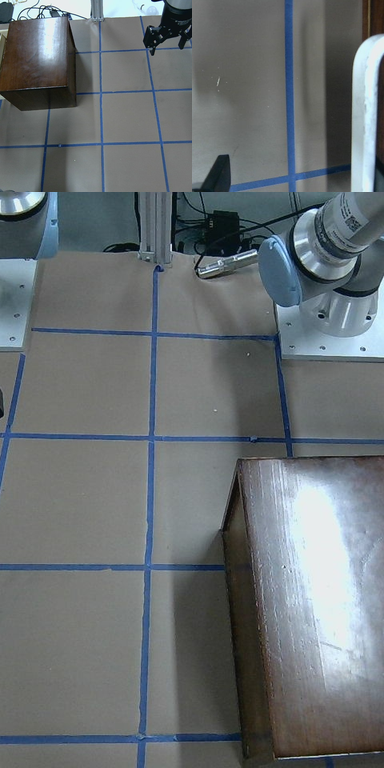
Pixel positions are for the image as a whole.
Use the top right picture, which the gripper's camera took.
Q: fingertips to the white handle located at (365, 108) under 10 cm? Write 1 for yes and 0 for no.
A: 1
